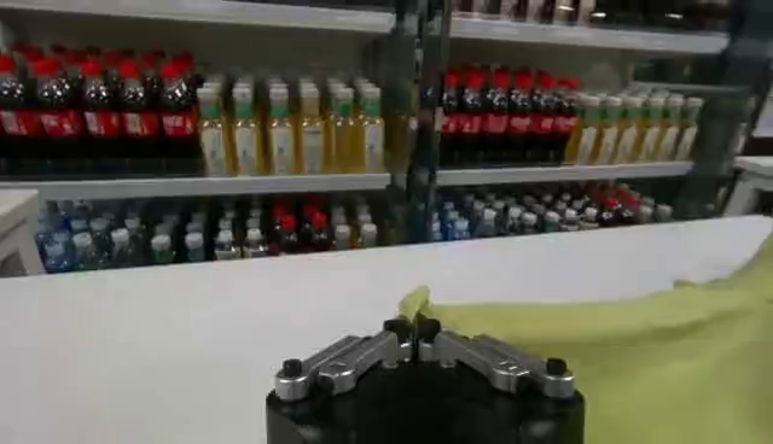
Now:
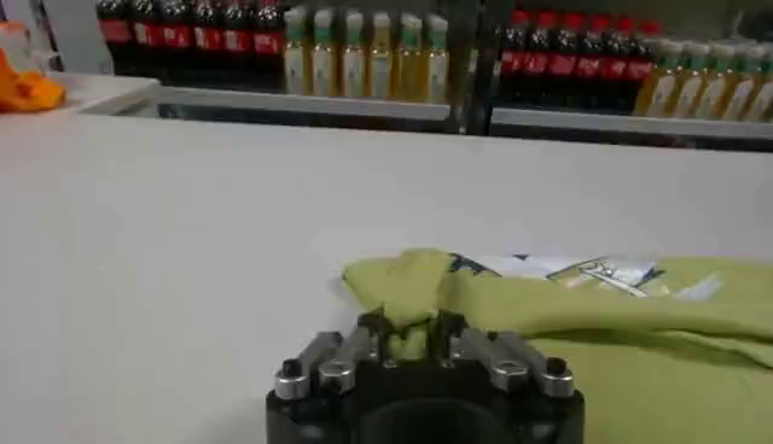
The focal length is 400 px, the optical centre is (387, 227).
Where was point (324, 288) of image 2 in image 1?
out of view
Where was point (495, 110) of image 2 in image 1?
[438, 173]
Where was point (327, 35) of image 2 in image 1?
[249, 110]
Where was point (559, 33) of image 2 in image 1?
[489, 92]
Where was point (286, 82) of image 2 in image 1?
[206, 164]
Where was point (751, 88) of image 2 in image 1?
[658, 133]
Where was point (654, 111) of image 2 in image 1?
[582, 160]
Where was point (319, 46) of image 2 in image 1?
[241, 122]
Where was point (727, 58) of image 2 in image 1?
[636, 108]
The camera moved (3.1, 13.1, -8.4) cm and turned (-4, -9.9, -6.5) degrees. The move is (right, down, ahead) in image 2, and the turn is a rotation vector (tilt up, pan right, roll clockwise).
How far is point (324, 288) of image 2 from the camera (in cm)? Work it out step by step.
Same point in image 1: out of view, so can't triangulate
Depth: about 25.8 cm
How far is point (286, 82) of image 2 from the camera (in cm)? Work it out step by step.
Same point in image 1: (206, 164)
Lens distortion: small
Without the rotation = (206, 164) rotated by (4, 9.9, 6.5) degrees = (291, 124)
Disparity in y = 124 - 82 = 42 px
Pixels from centre = 124 - 227 = -103 px
Depth = (focal length * move down - pixels from centre * move ahead) / disparity = (400 * 13.1 - (-103) * (-8.4)) / 42 = (5240 - 865.2) / 42 = 4374.8 / 42 = 104.2 cm
